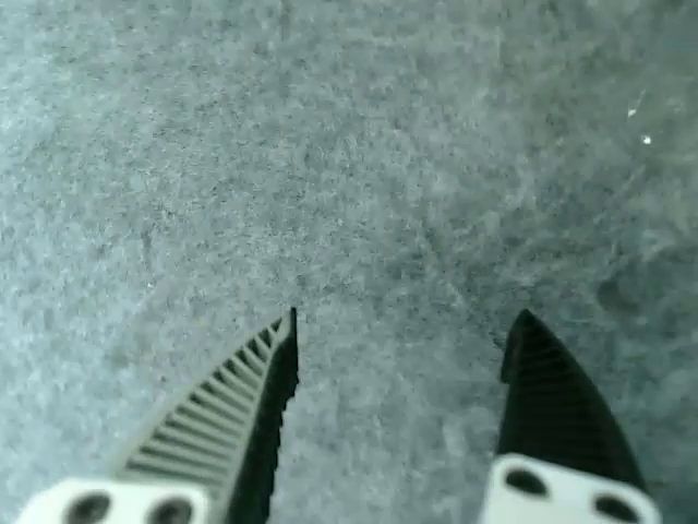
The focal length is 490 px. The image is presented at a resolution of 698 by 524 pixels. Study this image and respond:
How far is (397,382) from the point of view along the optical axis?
18.3cm

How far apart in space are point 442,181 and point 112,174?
0.137 metres

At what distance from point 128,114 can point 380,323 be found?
0.451 ft

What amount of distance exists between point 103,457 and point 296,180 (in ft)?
0.446

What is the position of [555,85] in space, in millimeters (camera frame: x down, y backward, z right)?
(-64, -175, 74)

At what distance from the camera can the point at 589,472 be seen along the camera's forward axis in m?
0.079

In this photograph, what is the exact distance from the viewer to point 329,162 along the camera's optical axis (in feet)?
0.631

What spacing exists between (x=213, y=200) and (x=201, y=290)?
0.121 ft

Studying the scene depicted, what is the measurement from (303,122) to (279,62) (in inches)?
1.06

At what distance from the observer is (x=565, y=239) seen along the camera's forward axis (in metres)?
0.174

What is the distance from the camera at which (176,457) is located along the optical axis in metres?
0.085

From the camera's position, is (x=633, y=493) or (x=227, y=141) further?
(x=227, y=141)

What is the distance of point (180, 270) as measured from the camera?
0.656 feet

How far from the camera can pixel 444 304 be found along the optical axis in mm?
182

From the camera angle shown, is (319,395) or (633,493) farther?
(319,395)

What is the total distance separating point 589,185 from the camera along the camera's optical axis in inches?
6.77

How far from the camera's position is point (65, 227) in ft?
0.688

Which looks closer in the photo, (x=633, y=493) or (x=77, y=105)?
(x=633, y=493)

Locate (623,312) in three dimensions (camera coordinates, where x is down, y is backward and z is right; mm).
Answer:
(16, -170, 95)

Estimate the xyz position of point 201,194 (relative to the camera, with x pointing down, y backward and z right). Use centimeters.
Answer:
(-2.9, -20.1, -6.0)
